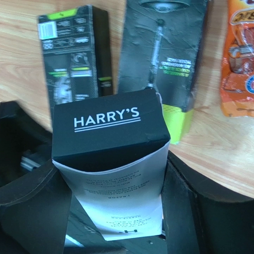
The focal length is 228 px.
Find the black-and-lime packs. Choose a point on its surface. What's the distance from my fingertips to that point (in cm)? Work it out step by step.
Where the fingertips would meet: pixel (114, 152), depth ≈ 14.9 cm
Black-and-lime packs: pixel (75, 58), depth ≈ 33.2 cm
Forward = object depth - fingertip depth = 33.2 - 14.9 = 18.3 cm
Right of the fingertips ≈ -5.7 cm
Down from the fingertips ≈ -11.6 cm
Straight-line distance = √(forward² + right² + down²) = √(18.3² + (-5.7)² + (-11.6)²) = 22.4 cm
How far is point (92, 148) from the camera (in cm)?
9.7
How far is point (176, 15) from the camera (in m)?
0.258
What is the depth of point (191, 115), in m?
0.314
